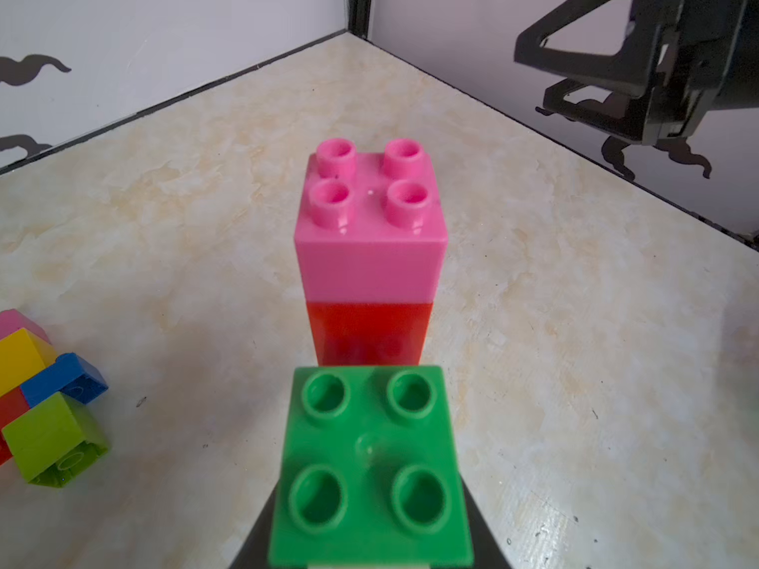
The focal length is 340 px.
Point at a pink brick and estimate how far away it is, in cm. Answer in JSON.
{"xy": [370, 228], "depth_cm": 7.0}
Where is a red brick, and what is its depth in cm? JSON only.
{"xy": [370, 332], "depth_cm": 8.8}
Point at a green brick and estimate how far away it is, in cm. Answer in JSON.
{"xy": [370, 466], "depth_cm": 6.0}
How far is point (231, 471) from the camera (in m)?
0.23
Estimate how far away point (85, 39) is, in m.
0.38
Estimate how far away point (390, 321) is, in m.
0.09
